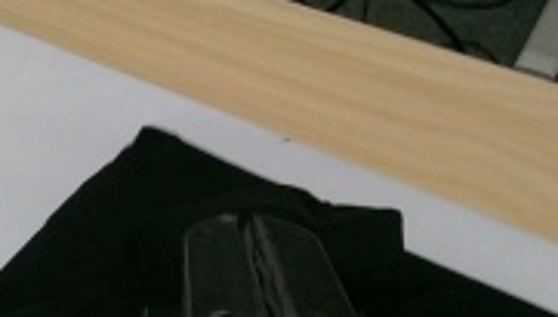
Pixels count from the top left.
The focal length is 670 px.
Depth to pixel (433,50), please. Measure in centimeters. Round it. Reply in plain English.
From the lens, pixel (433,50) is about 31 cm away.
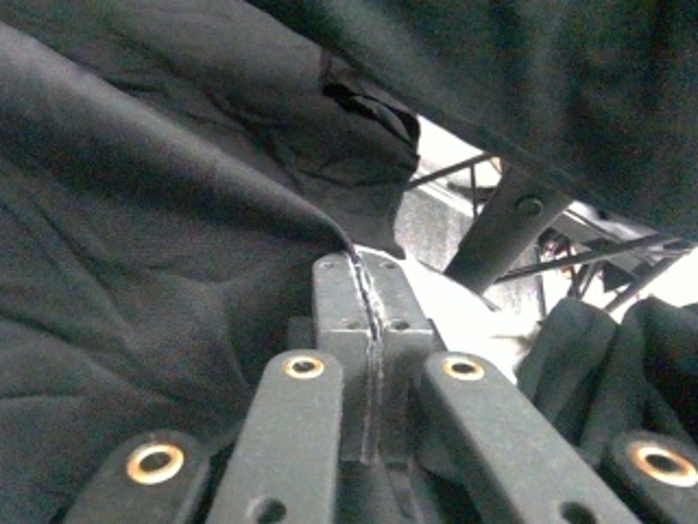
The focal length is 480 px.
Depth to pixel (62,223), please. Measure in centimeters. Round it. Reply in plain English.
From the lens, pixel (62,223) is about 17 cm away.
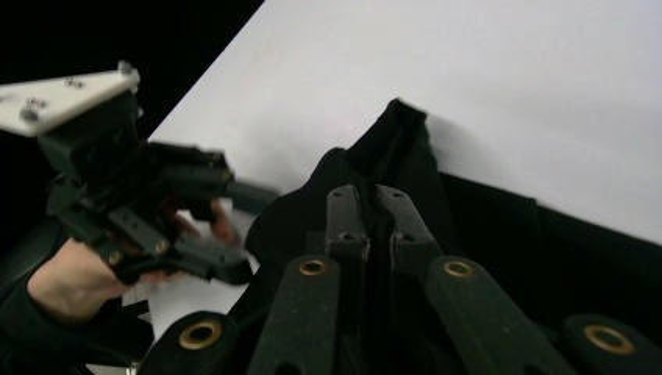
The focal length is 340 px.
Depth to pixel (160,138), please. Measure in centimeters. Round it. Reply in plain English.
From the lens, pixel (160,138) is about 53 cm away.
